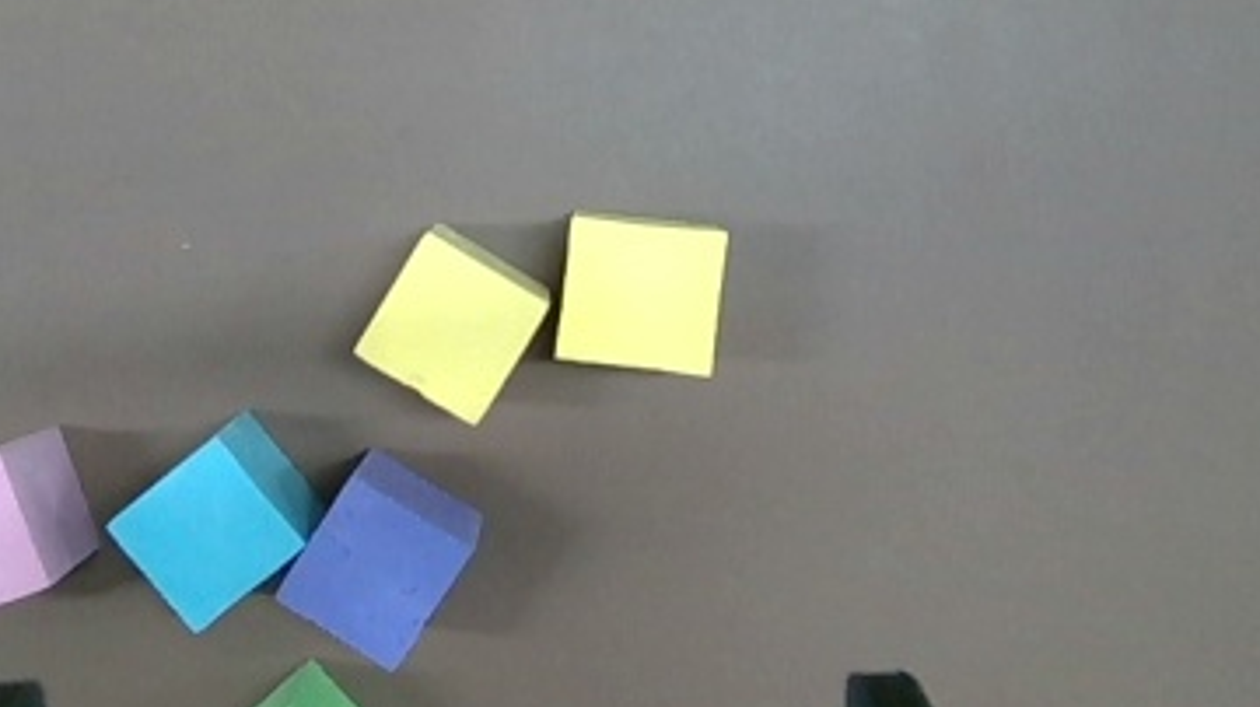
**Would sliding the light blue cube located at 232,512 a little rightward in the image bring it nearer to the yellow cube located at 449,334?**
yes

**If a caption for this image read 'the yellow cube located at 449,334 is on the right, the light blue cube located at 232,512 is on the left', would the caption contain an error?**
no

**To crop the light blue cube located at 232,512 out of the photo while keeping the yellow cube located at 449,334, which edge should you trim from: bottom or top?**
bottom

